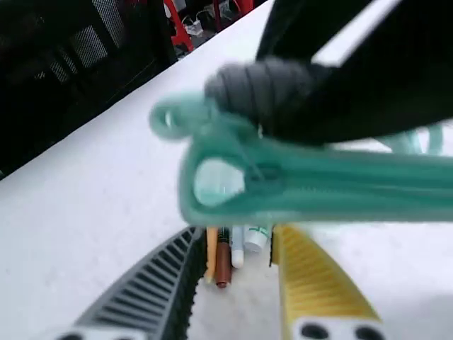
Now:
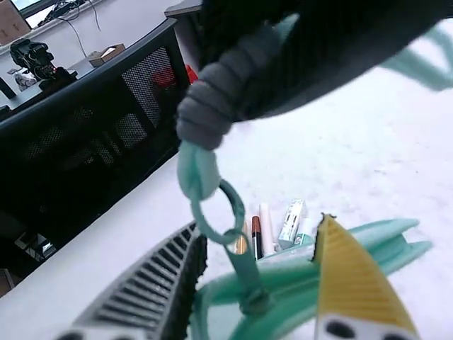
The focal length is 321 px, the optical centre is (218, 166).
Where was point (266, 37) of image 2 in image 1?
moved
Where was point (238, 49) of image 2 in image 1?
moved
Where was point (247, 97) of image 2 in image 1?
moved
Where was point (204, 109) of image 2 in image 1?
moved
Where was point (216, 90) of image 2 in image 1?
moved
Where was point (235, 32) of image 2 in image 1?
moved
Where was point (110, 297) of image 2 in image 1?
on the gripper
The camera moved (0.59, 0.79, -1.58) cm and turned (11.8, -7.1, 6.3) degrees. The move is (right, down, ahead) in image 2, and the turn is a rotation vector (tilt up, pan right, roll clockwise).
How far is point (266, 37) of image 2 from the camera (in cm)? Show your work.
In image 1: it moved, so can't triangulate
Estimated depth ≈ 9.2 cm
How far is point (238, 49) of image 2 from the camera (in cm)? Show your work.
In image 1: it moved, so can't triangulate
Estimated depth ≈ 9.4 cm
